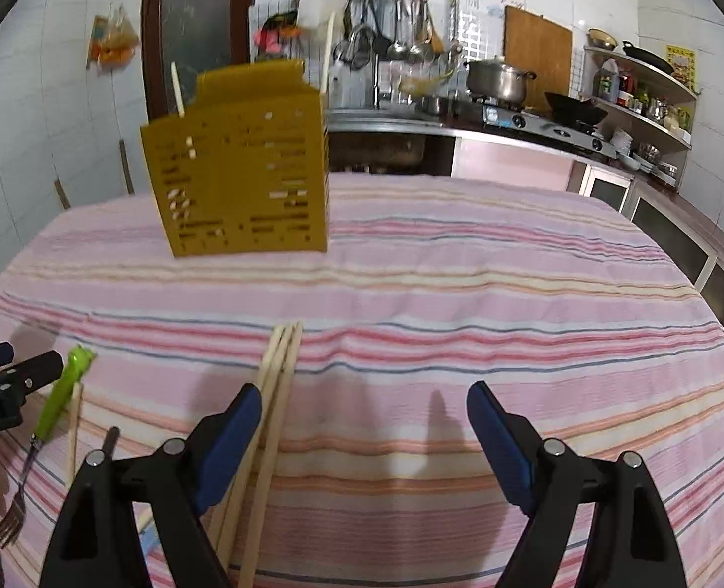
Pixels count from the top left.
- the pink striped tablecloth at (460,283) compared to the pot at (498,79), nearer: The pink striped tablecloth
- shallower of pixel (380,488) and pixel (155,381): Pixel (380,488)
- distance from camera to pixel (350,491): 4.4 in
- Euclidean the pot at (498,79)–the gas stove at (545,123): 9.5 in
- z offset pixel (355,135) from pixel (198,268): 26.6 in
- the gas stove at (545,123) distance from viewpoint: 34.0 in
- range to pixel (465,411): 5.5 in
